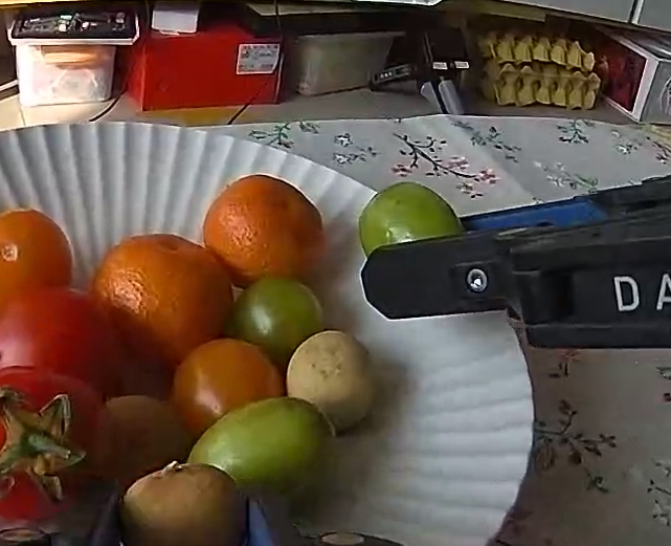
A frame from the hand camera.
Query: Determine whether the spot at pixel column 665, row 260 or the spot at pixel column 51, row 283 is closer to the camera. Answer in a sentence.
Result: The nearer one is the spot at pixel column 665, row 260.
Query: Measure the spot at pixel column 449, row 401 to the spot at pixel column 51, row 283, straight line. Tell me briefly.
Result: About 4.4 in apart.
Query: What is the depth value of the spot at pixel column 271, row 486? Tell me briefly.
Result: Depth: 6.4 in.
Query: camera to the spot at pixel column 449, row 401 distance pls
Answer in a sentence.
Result: Its depth is about 8.0 in.
Query: Where along the depth axis is the spot at pixel column 417, row 237, counting from the camera? Tell me briefly.
Result: 7.6 in.
Query: Camera-to-spot at pixel column 91, row 124 range? Tell me briefly.
Result: Roughly 10.4 in.
Query: How far back from the lens is the spot at pixel column 626, row 179? Answer in a sentence.
Result: It's about 16.5 in away.
Query: What is the Euclidean distance between the spot at pixel column 417, row 237 and the spot at pixel column 665, row 260? Tell me briefly.
Result: Looks like 3.5 in.
